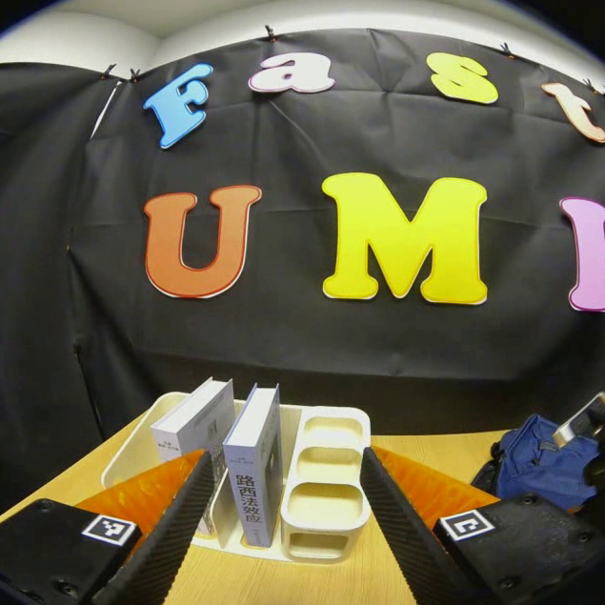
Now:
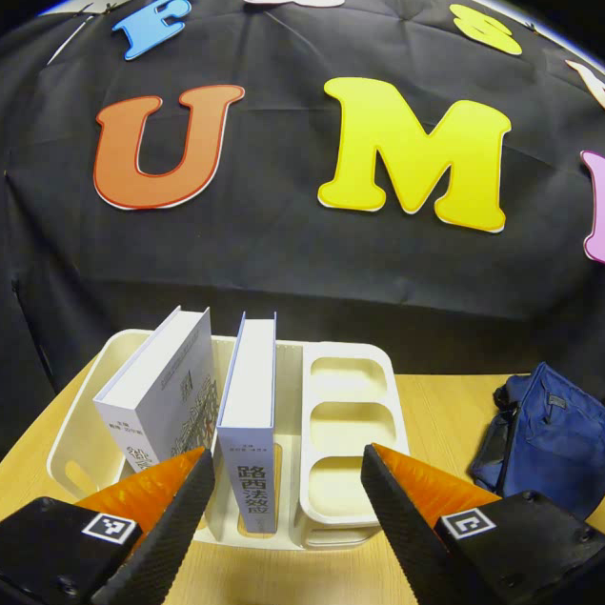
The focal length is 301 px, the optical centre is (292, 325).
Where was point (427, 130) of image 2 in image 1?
[409, 216]
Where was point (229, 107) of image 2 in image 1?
[250, 208]
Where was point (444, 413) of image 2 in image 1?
[438, 467]
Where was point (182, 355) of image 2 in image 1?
[210, 408]
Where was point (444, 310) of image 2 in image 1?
[437, 376]
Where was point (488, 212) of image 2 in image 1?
[470, 287]
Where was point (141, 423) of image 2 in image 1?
[179, 443]
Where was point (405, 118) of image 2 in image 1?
[390, 209]
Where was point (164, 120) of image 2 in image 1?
[199, 218]
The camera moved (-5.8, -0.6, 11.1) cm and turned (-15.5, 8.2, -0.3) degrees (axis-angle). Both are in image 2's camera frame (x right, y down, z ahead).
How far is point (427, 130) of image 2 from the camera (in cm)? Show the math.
Same point in image 1: (409, 216)
Lens distortion: too large to triangulate
Depth ≈ 34.1 cm
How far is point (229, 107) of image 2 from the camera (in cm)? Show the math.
Same point in image 1: (250, 208)
Lens distortion: too large to triangulate
Depth ≈ 35.4 cm
